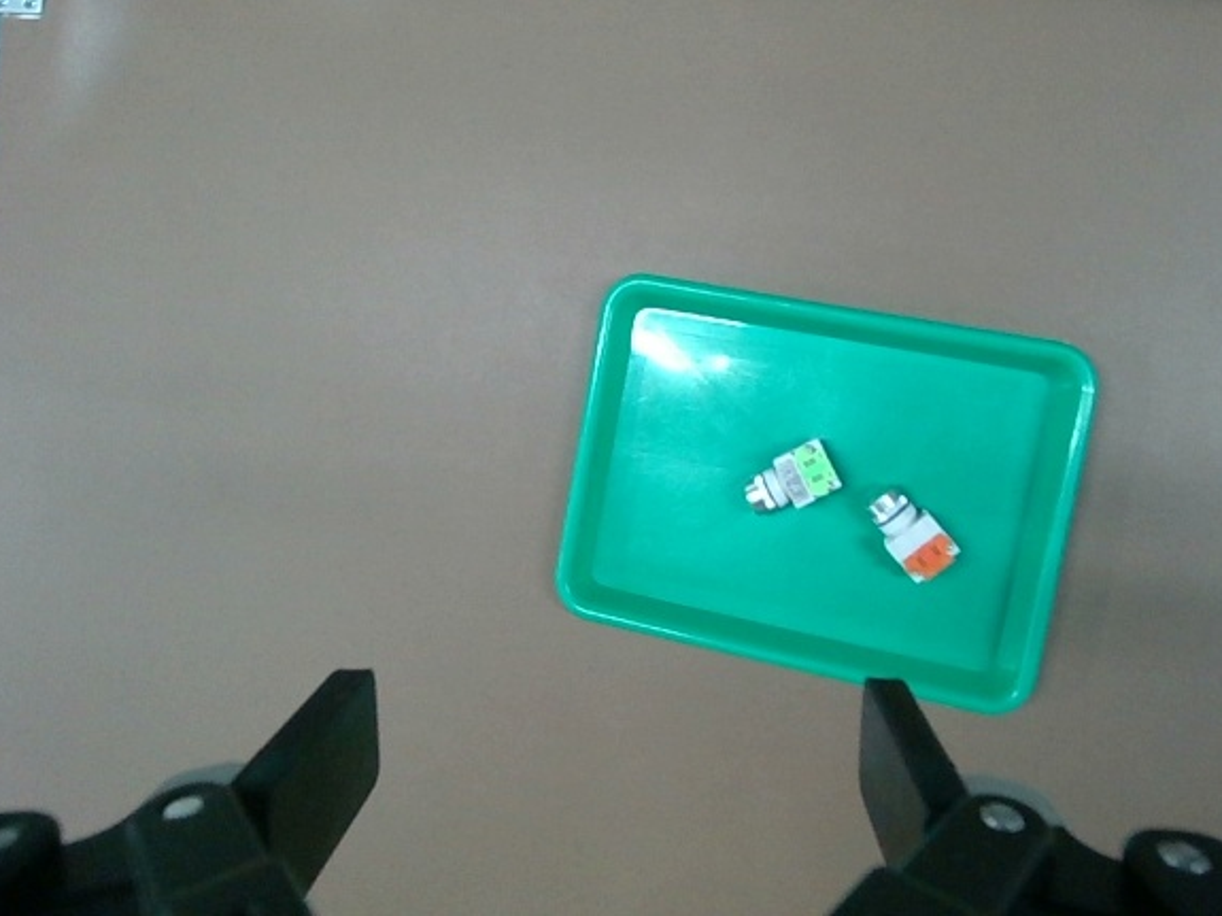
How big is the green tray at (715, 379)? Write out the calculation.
True size: about 33.5 cm
Edges: (582, 439), (1065, 536)
Size in the image = sqrt((1065 - 582)^2 + (536 - 439)^2) = 493 px
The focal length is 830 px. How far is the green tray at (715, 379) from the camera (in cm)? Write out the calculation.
Distance from the camera = focal length * true size / size in the image = 830 * 33.5 / 493 = 56.4 cm
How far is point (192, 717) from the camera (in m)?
0.69
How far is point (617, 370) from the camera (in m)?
0.60
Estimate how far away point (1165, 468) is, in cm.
54.8
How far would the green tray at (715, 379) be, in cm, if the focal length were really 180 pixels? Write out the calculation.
Distance from the camera = focal length * true size / size in the image = 180 * 33.5 / 493 = 12.2 cm
